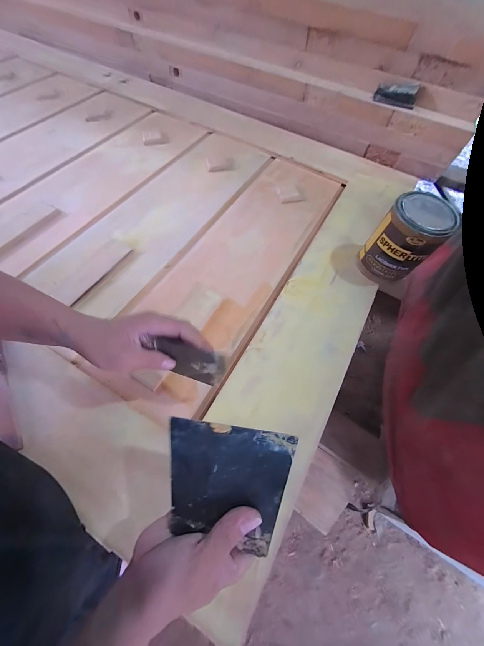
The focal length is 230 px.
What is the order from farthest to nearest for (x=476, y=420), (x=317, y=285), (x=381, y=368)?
1. (x=381, y=368)
2. (x=476, y=420)
3. (x=317, y=285)

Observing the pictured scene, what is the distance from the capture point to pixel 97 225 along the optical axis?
514 millimetres

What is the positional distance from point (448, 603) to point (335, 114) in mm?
1784

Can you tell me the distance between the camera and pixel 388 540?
980 millimetres

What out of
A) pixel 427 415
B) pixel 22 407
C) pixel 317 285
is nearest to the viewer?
pixel 22 407

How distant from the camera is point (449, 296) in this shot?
1.123 meters

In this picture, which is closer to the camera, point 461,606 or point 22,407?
point 22,407

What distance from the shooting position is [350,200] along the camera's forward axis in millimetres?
605

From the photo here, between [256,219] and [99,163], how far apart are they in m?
0.462

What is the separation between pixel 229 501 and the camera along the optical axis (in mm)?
204

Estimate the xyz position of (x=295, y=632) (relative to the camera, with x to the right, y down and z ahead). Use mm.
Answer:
(197, 1130, 851)

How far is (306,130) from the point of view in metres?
0.762

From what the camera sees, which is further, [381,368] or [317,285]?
[381,368]

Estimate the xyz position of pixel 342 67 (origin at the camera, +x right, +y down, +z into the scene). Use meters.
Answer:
(0.304, -0.771, 0.704)

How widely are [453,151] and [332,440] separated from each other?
109.3 centimetres

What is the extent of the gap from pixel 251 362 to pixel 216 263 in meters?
0.227

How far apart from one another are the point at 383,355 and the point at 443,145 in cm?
97.7

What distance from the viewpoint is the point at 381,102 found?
663 mm

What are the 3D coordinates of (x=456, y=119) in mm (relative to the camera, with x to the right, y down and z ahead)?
(595, -562, 644)

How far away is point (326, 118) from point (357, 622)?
1809 mm

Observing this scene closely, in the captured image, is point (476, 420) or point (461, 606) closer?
point (476, 420)

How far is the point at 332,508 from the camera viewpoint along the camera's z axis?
953mm

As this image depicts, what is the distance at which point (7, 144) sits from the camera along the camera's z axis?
64.0 centimetres
